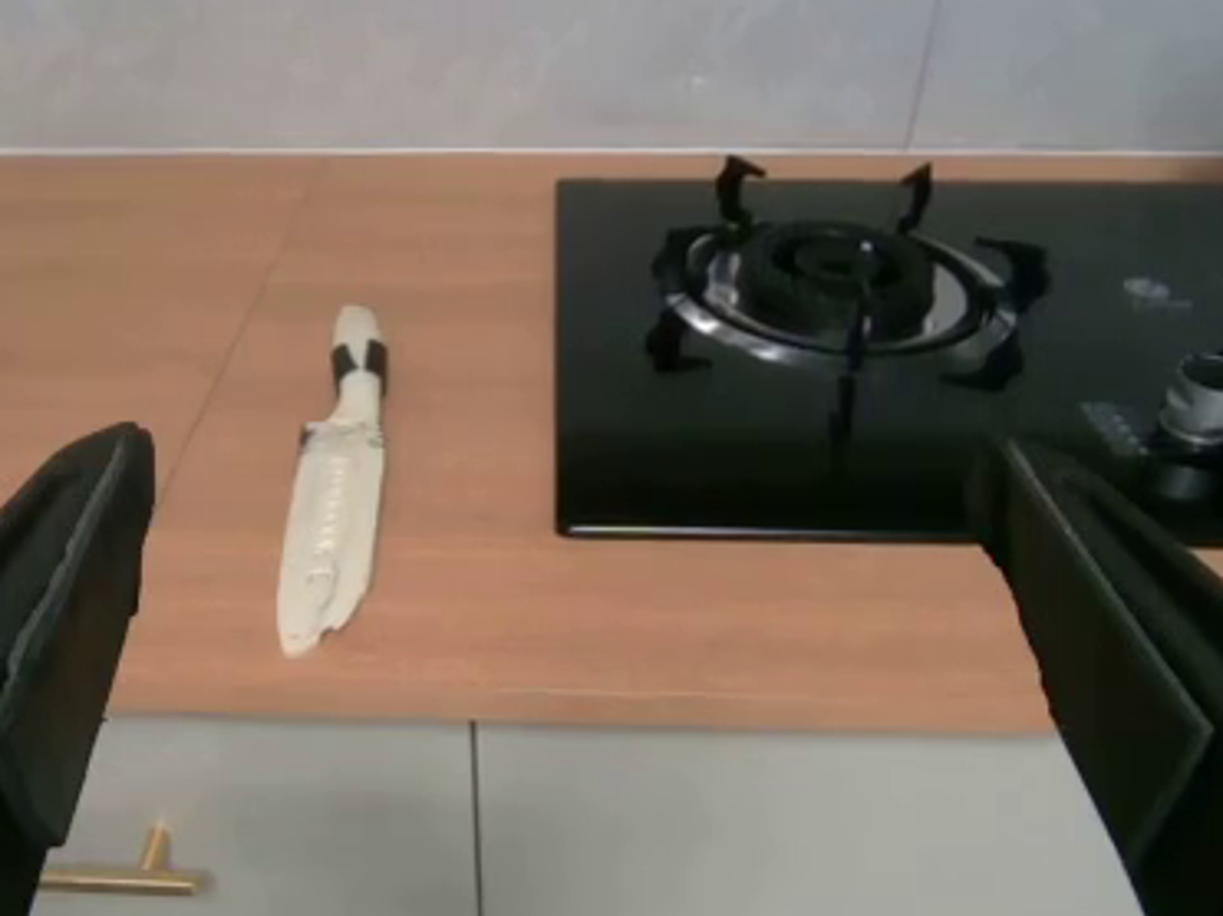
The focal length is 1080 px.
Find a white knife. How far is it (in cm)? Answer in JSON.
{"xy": [331, 548], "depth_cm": 46.9}
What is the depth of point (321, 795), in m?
0.503
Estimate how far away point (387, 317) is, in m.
0.649
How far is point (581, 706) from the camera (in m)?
0.430
